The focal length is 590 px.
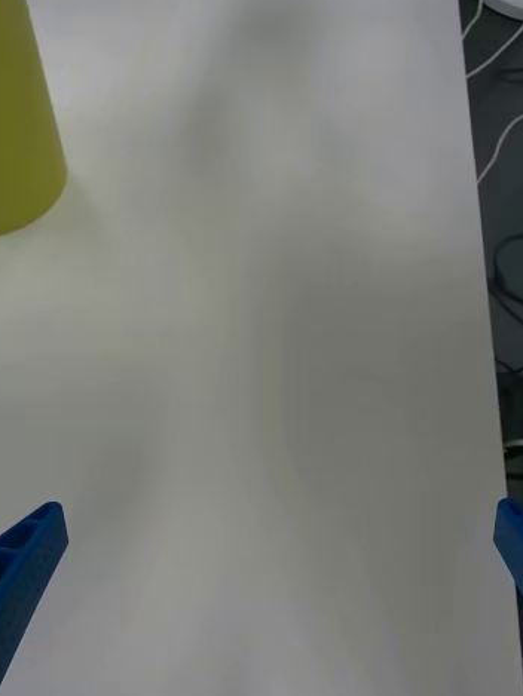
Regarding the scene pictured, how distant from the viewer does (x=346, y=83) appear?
72.1 centimetres

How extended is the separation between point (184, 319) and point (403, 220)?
251 mm

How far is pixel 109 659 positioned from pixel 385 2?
0.869 m

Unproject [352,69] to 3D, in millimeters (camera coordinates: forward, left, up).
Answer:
(738, -117, 356)

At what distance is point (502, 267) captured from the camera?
1.555 metres

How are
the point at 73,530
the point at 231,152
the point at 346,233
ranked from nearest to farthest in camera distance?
the point at 73,530
the point at 346,233
the point at 231,152

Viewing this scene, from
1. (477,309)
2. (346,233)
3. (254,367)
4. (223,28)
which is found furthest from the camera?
(223,28)

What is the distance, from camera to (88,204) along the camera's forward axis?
0.609 m

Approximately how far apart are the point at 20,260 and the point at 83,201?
3.67 inches

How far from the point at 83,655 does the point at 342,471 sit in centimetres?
22.2

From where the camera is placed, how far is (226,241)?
583mm

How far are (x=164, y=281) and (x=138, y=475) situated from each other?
19.1 cm

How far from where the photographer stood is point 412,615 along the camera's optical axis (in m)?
0.400

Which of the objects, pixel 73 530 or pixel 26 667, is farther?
pixel 73 530

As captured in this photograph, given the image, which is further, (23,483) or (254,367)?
(254,367)

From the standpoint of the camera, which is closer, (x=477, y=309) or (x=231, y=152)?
(x=477, y=309)

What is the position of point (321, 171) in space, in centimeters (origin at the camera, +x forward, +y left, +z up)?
(63.7, -6.6, 19.3)

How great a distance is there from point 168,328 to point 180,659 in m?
0.267

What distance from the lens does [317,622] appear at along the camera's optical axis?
398mm

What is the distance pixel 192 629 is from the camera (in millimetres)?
396

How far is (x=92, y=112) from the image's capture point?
0.688 metres

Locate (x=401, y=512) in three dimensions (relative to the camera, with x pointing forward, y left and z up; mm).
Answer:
(438, -107, -125)

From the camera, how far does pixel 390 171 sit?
63.8cm
